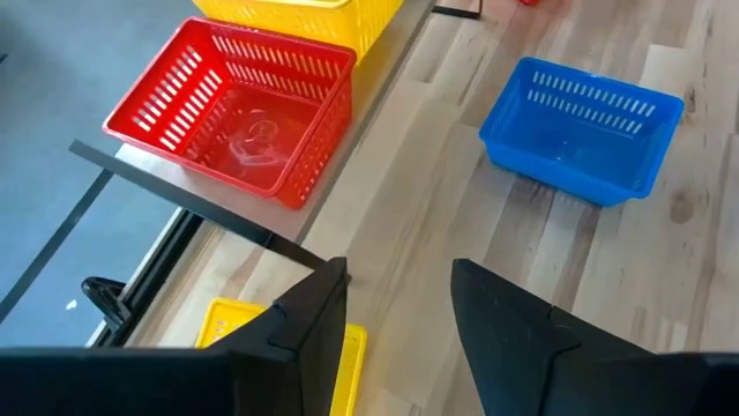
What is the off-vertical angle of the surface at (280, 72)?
12 degrees

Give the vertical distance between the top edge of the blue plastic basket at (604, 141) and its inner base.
6 centimetres

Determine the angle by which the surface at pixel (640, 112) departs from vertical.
8 degrees

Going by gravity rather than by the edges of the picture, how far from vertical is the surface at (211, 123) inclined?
85 degrees

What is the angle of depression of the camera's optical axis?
64 degrees

